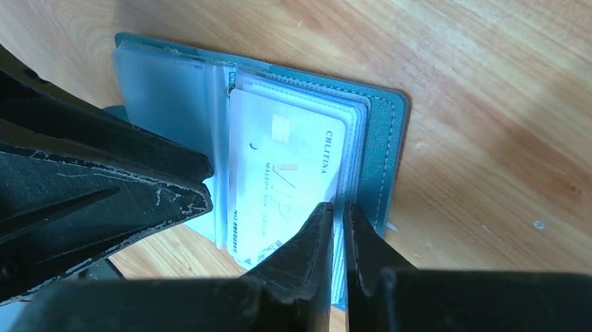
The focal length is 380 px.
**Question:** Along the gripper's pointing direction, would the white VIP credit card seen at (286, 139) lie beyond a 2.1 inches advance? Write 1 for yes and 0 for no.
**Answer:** 0

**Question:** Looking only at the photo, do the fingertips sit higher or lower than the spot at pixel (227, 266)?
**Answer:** higher

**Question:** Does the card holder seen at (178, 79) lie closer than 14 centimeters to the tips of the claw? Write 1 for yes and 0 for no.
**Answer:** 1

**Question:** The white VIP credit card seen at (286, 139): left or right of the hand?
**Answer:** left

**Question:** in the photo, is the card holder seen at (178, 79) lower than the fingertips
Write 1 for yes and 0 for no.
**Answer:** 0

